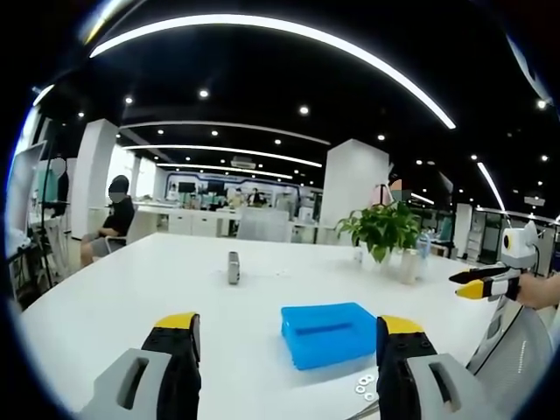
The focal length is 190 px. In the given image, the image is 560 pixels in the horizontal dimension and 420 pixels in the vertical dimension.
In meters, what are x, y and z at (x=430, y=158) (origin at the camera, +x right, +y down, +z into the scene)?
(3.166, -1.543, 3.050)

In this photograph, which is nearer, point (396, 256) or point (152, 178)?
point (396, 256)

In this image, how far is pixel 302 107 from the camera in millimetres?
2519

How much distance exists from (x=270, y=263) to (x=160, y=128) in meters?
4.40

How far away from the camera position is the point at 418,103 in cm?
165.7

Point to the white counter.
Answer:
[131,289]

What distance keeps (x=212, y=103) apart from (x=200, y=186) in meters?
2.84

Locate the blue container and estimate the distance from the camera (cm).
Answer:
(328,332), 32.0 cm

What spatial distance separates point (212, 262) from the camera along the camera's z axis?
0.65m

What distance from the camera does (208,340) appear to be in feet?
0.82

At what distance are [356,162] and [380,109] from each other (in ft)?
3.60

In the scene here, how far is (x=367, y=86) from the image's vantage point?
5.612ft

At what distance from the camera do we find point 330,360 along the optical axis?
0.738 ft

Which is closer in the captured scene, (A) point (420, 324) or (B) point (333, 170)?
(A) point (420, 324)

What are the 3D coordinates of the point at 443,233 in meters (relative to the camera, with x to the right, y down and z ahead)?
(1.506, 0.057, 1.359)

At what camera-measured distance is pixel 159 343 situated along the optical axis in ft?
0.19

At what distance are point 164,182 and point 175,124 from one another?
8.772 feet

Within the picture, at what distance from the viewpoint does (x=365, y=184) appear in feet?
10.12

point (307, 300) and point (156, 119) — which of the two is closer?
point (307, 300)
